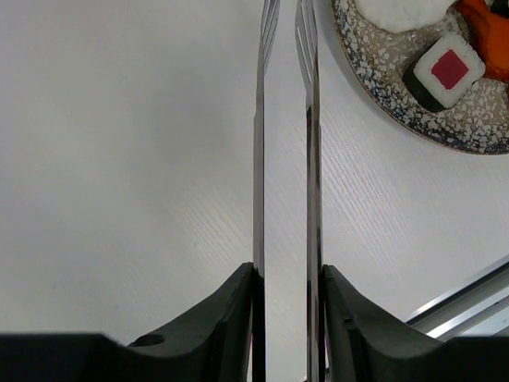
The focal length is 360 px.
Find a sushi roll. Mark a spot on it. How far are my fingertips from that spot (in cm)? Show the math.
Where the fingertips would meet: at (290, 272), depth ≈ 14.9 cm
Sushi roll: at (438, 79), depth ≈ 25.3 cm
Forward = object depth - fingertip depth = 25.3 - 14.9 = 10.4 cm
Right of the fingertips ≈ 10.3 cm
Down from the fingertips ≈ -12.3 cm
Total distance = √(forward² + right² + down²) = √(10.4² + 10.3² + (-12.3)²) = 19.1 cm
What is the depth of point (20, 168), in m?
0.280
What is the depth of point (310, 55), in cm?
27.3
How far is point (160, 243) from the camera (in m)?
0.301
